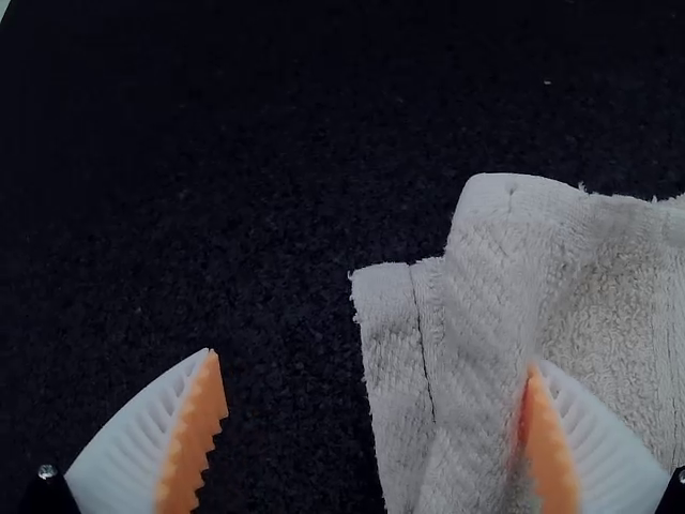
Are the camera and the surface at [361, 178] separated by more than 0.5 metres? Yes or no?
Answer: No.
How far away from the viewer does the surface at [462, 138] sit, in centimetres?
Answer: 20.3
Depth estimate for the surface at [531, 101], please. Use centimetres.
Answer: 20.5
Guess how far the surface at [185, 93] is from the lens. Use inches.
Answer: 9.4
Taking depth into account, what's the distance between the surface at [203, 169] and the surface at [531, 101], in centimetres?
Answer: 12.7
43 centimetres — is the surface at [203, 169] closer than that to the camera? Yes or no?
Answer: Yes.
